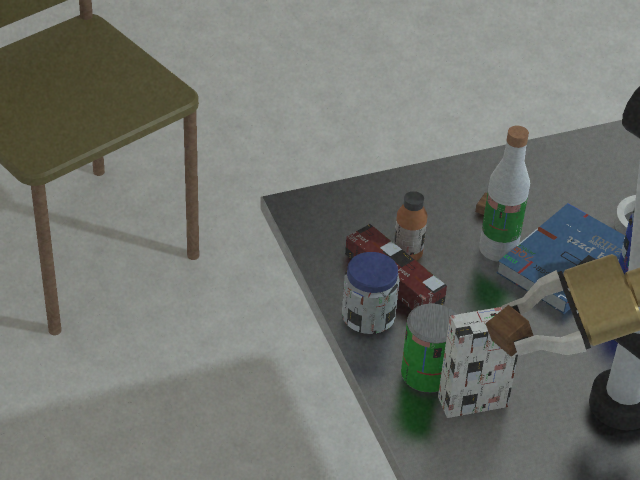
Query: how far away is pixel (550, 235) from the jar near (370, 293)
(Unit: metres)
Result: Roughly 0.35 m.
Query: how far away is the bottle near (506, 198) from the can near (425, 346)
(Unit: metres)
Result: Roughly 0.30 m.
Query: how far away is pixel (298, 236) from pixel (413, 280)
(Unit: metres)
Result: Roughly 0.22 m.
